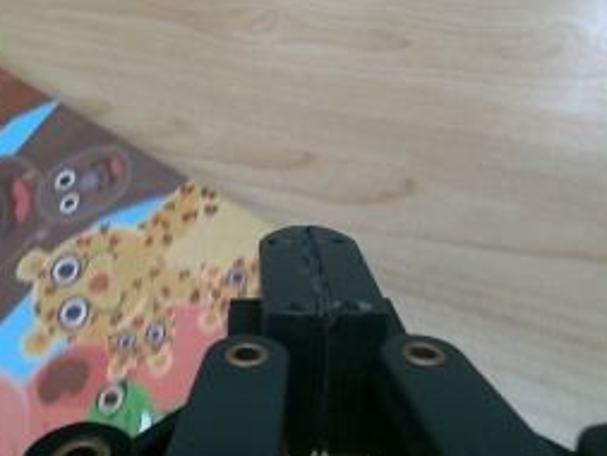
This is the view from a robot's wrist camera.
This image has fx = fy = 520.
**For my depth test, please say which of the spot at pixel [236, 121] and the spot at pixel [461, 308] is the farther object.**
the spot at pixel [236, 121]

**For my depth test, please say which of the spot at pixel [466, 255] and the spot at pixel [593, 22] is the farther object.**
the spot at pixel [593, 22]

**For my depth test, please say which of the spot at pixel [466, 94] and the spot at pixel [418, 250] is the farther object.**
the spot at pixel [466, 94]

